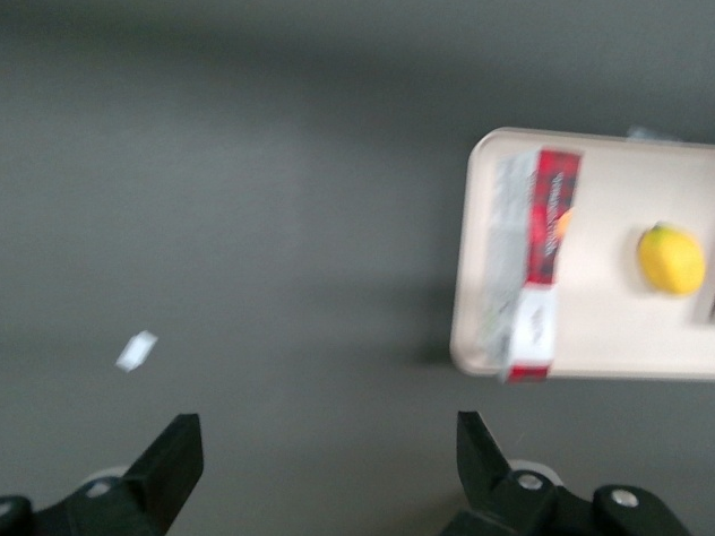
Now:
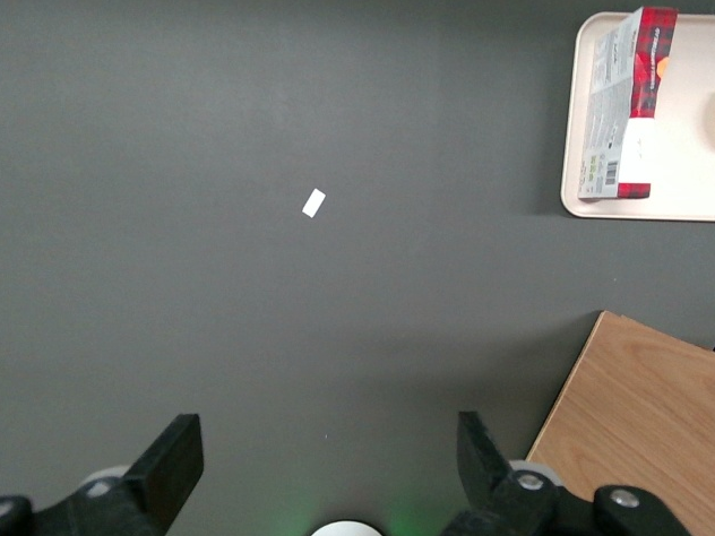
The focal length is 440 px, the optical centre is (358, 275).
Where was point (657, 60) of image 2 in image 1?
[558, 216]
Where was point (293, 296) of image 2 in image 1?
[109, 471]
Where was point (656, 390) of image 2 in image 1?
out of view
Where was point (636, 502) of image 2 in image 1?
on the gripper
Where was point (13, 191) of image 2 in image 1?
out of view
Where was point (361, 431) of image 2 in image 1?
out of view
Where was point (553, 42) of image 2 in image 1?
[443, 162]
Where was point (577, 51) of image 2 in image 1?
[472, 172]
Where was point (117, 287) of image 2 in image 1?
out of view
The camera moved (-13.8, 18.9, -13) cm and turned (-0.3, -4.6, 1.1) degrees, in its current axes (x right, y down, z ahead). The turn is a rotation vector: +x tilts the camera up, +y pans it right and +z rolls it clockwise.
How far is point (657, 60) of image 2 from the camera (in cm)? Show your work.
In image 1: (558, 216)
Lens distortion: small
With the camera's turn undone = (558, 216) rotated by (0.3, 4.6, -1.1) degrees = (601, 207)
Parallax in y = 207 - 60 = 147 px
Pixels from centre = 207 - 275 = -68 px
Depth = (focal length * move down - pixels from centre * move ahead) / parallax = (440 * 18.9 - (-68) * (-13)) / 147 = (8316 - 884) / 147 = 7432 / 147 = 50.6 cm
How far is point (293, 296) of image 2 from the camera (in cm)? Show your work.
In image 1: (109, 471)
Lens distortion: small
With the camera's turn undone = (109, 471) rotated by (0.3, 4.6, -1.1) degrees = (158, 465)
Parallax in y = 465 - 296 = 169 px
Pixels from centre = 465 - 275 = 190 px
Depth = (focal length * move down - pixels from centre * move ahead) / parallax = (440 * 18.9 - 190 * (-13)) / 169 = (8316 - (-2470)) / 169 = 10786 / 169 = 63.8 cm
